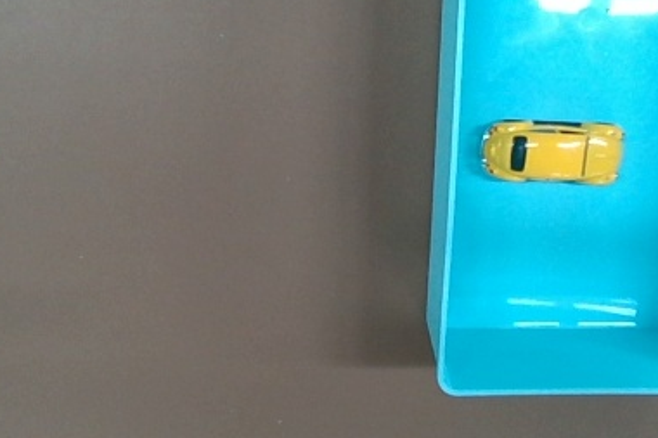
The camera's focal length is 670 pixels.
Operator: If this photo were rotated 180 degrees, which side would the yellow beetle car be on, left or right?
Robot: left
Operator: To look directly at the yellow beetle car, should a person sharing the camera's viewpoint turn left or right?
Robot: right
